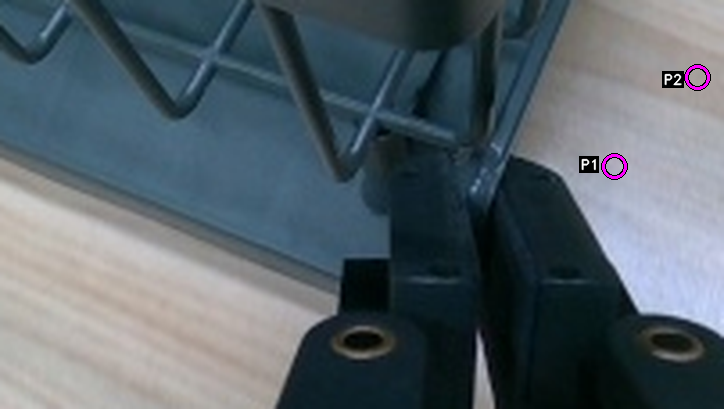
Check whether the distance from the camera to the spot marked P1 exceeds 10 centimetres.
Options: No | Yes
Yes
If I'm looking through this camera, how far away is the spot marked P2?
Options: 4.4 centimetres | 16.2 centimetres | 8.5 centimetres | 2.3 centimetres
16.2 centimetres
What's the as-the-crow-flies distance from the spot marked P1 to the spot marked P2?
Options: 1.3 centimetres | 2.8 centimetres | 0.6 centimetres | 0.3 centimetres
2.8 centimetres
